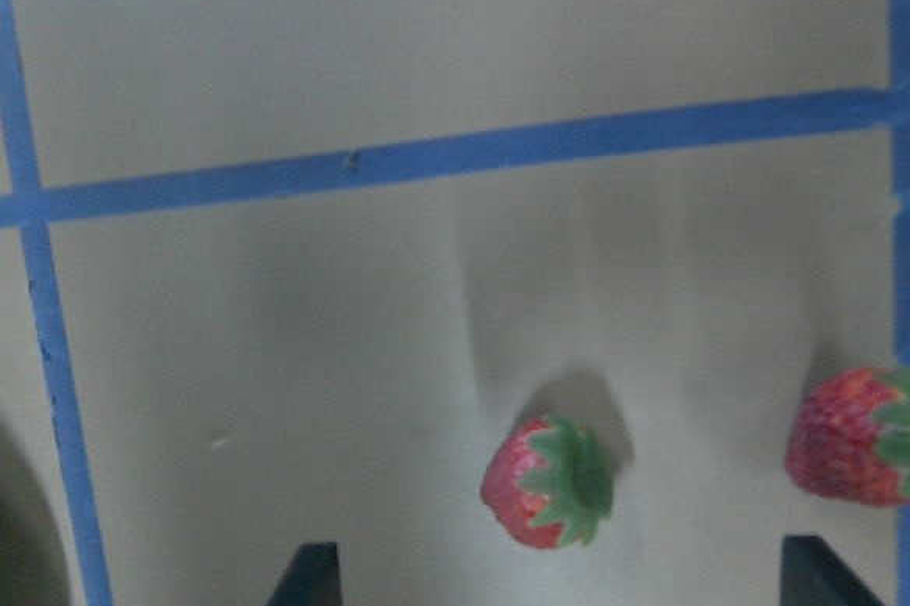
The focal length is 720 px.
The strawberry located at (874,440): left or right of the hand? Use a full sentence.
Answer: Relative to my fingers, the strawberry located at (874,440) is on my right.
